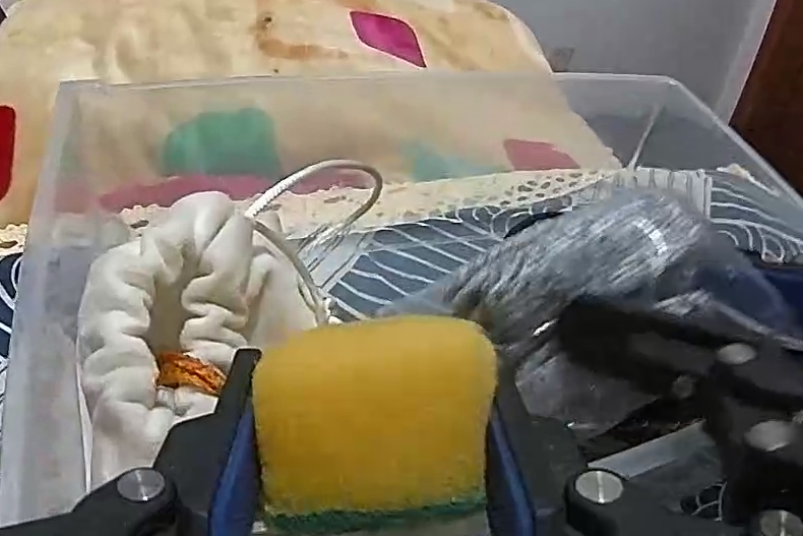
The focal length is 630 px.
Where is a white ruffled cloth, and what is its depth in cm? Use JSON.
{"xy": [187, 306], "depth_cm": 12.8}
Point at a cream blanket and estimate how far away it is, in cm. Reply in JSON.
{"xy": [266, 31], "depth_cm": 63.5}
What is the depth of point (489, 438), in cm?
9.4
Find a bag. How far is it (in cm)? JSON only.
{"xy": [583, 265], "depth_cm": 14.4}
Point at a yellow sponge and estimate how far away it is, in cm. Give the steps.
Pixel: (374, 419)
Edges: (255, 435), (489, 415)
Span in the image = √((489 − 255)² + (435 − 415)²) = 235 px
Actual span ≈ 3.8 cm
Depth = focal length × actual span / span in the image = 630 × 3.8 / 235 = 10.2 cm
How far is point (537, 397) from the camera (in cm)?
14.6
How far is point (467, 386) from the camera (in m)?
0.10
